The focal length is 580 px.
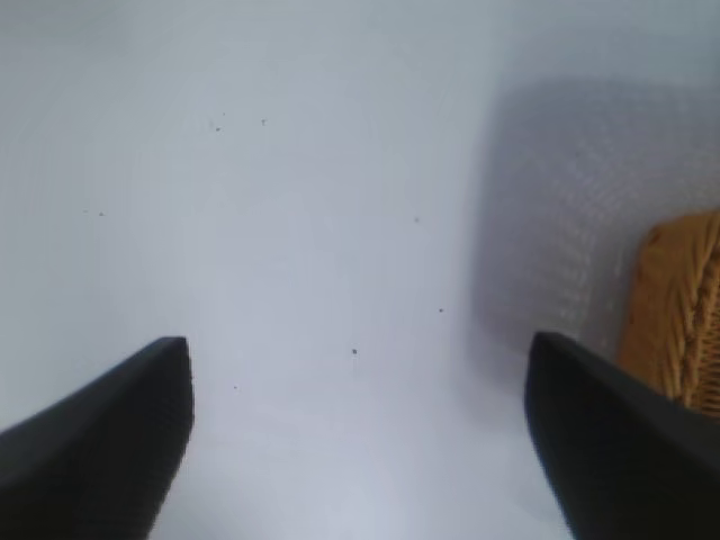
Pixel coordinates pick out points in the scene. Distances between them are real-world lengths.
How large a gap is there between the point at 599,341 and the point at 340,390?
15.0 cm

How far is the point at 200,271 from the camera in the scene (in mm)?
301

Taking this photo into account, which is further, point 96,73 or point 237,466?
point 237,466

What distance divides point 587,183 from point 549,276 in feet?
0.176

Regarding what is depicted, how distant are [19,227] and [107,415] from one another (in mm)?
242

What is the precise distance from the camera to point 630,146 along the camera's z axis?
31.0cm

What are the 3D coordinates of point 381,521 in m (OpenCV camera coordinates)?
(0.009, 0.157, 0.344)

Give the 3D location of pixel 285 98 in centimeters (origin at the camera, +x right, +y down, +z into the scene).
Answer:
(-4.0, -7.7, 28.6)

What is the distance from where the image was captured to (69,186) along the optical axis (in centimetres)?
28.5

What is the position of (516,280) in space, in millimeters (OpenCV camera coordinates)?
(83, 14, 320)

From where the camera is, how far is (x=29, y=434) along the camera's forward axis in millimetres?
80

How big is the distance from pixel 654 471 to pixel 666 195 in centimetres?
27.8

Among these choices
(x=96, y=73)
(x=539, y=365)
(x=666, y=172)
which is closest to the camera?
(x=539, y=365)

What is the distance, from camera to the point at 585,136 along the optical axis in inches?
12.06

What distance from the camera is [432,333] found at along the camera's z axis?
1.058 ft

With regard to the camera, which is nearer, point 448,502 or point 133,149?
point 133,149

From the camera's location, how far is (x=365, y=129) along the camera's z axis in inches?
11.56

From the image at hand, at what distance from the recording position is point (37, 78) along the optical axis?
272 millimetres

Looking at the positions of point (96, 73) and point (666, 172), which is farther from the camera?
point (666, 172)

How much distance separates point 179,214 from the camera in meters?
0.293

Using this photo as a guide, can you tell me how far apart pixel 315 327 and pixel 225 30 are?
0.156 metres

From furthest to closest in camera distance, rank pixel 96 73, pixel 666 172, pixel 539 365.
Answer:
pixel 666 172, pixel 96 73, pixel 539 365

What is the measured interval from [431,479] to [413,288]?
0.384 feet
